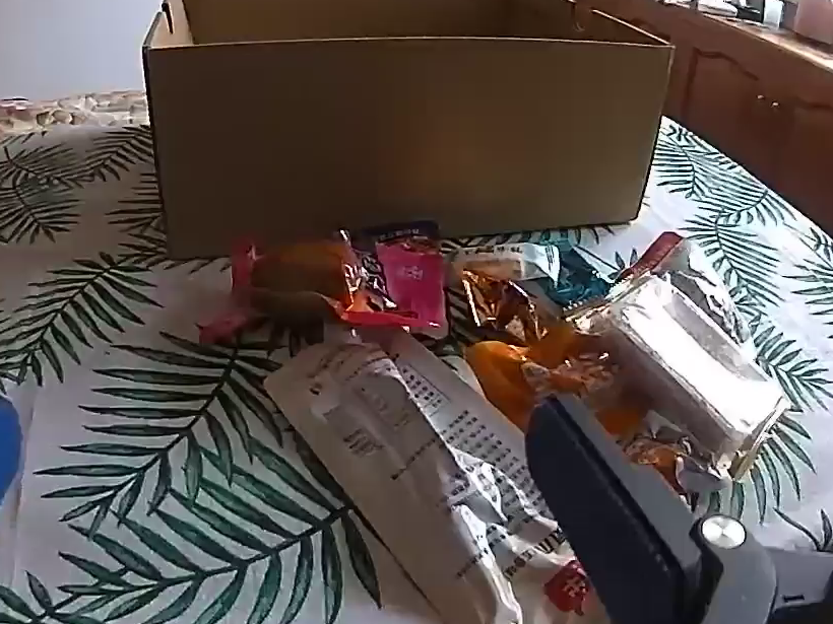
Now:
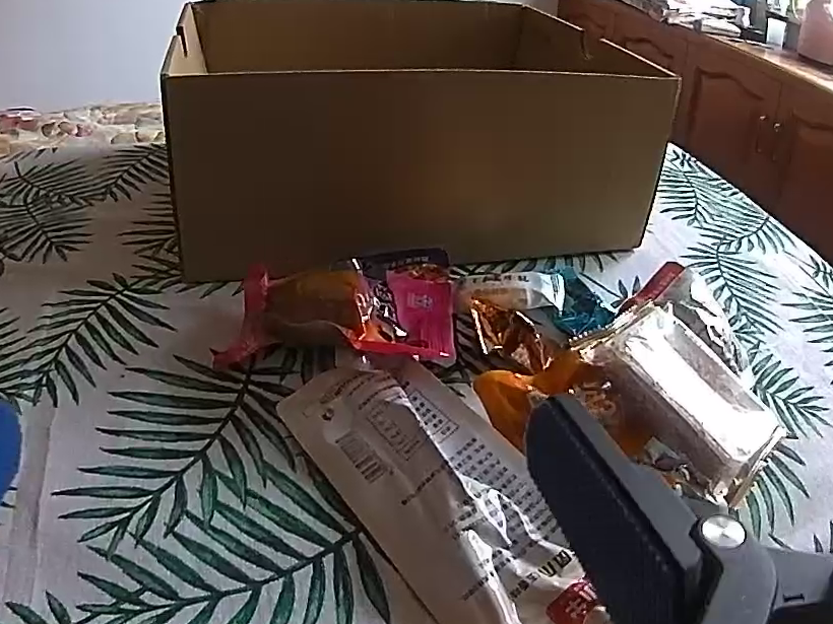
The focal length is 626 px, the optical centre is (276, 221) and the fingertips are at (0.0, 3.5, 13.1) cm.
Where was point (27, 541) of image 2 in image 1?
[8, 521]
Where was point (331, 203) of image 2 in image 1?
[320, 177]
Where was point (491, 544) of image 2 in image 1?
[484, 520]
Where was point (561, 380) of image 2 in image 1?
[556, 351]
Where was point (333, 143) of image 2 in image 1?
[319, 113]
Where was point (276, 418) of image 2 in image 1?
[263, 393]
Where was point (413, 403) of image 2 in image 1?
[403, 375]
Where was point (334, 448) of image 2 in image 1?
[322, 423]
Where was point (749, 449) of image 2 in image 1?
[752, 421]
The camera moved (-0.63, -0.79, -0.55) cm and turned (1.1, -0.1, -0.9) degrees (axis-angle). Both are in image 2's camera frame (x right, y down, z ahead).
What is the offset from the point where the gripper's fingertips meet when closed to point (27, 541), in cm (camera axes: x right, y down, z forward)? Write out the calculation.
In image 1: (8, 521)
Lens distortion: too large to triangulate
Depth ≈ 20.0 cm
Right of the camera ≈ -9.4 cm
Down from the camera ≈ 12.1 cm
Offset = (right, down, depth) - fingertips = (-9.4, 12.1, 20.0) - (0.0, 3.5, 13.1) = (-9.4, 8.6, 6.9) cm
If I closed now, would that point be between the fingertips? no
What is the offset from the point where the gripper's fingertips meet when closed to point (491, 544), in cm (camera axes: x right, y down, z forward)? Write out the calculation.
In image 1: (484, 520)
Lens distortion: too large to triangulate
Depth ≈ 18.3 cm
Right of the camera ≈ 7.3 cm
Down from the camera ≈ 11.0 cm
Offset = (right, down, depth) - fingertips = (7.3, 11.0, 18.3) - (0.0, 3.5, 13.1) = (7.3, 7.5, 5.2) cm
If I closed now, would that point be between the fingertips? no
